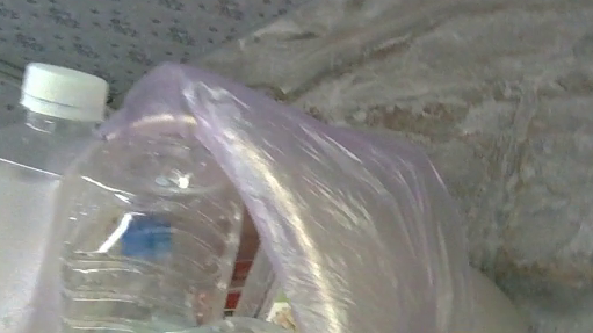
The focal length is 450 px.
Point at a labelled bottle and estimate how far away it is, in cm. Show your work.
Pixel: (152, 218)
Opposite edges: (62, 257), (234, 257)
Apparent size = 234 - 62 = 172 px
Actual size ≈ 7.3 cm
Distance from the camera = focal length · actual size / apparent size = 450 · 7.3 / 172 = 19.1 cm
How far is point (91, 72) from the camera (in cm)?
84.3
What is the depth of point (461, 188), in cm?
43.4
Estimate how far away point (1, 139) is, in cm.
18.7
